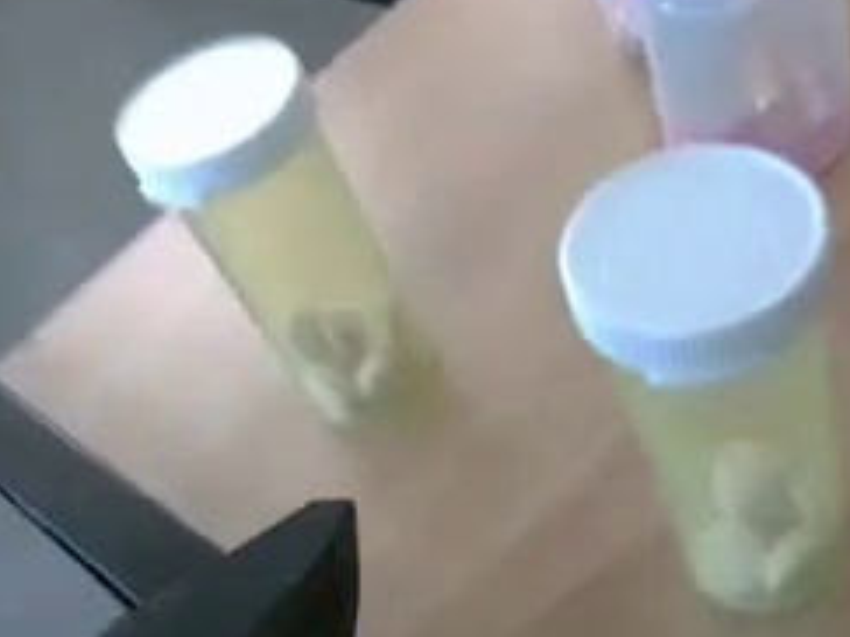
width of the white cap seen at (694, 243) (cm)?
2.6 cm.
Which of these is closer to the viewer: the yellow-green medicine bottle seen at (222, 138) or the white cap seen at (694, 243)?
The white cap.
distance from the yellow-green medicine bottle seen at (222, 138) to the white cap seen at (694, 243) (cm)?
6.9 cm.
